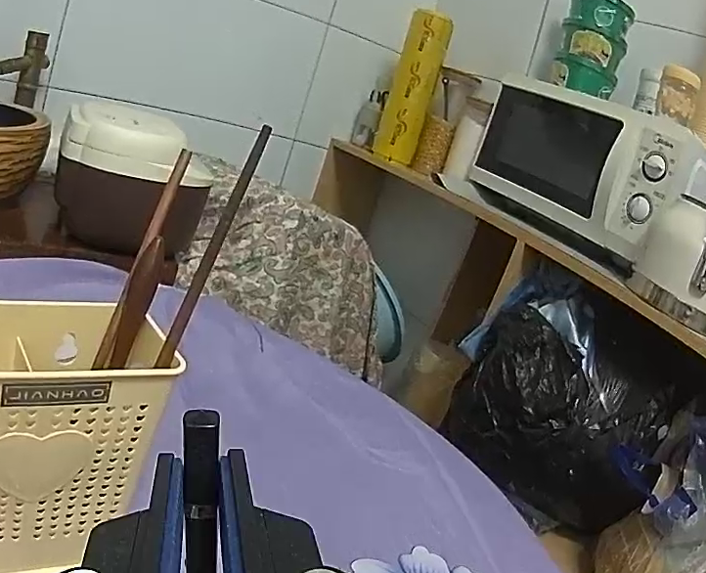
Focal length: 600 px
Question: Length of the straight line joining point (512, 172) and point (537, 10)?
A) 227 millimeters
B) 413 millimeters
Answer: B

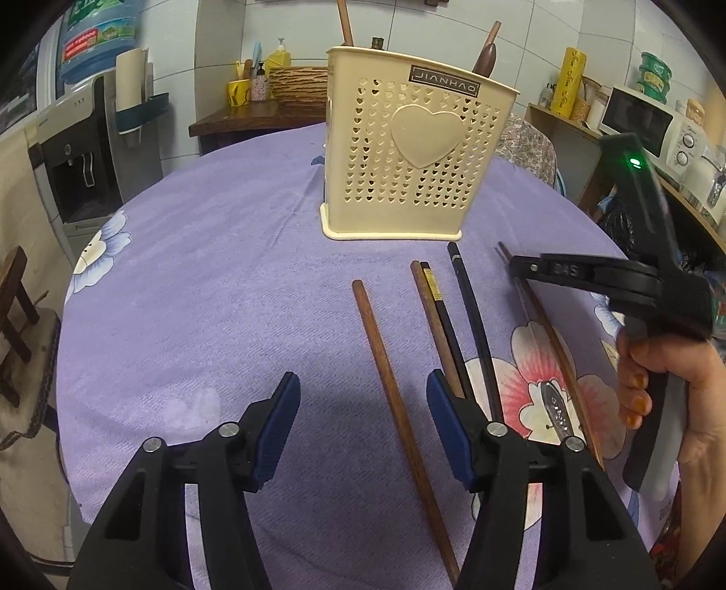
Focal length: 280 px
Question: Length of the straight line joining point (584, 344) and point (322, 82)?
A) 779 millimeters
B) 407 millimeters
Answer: A

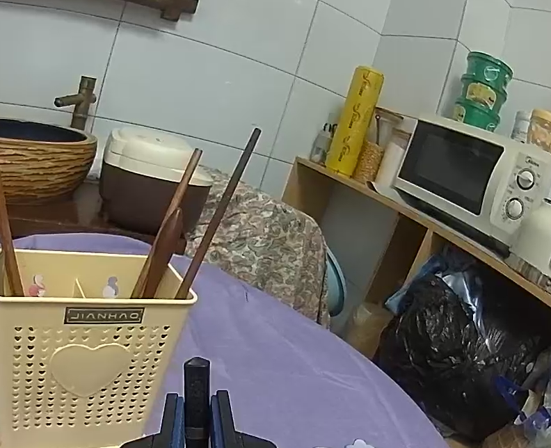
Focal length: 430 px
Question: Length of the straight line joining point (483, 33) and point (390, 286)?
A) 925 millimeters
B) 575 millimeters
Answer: A

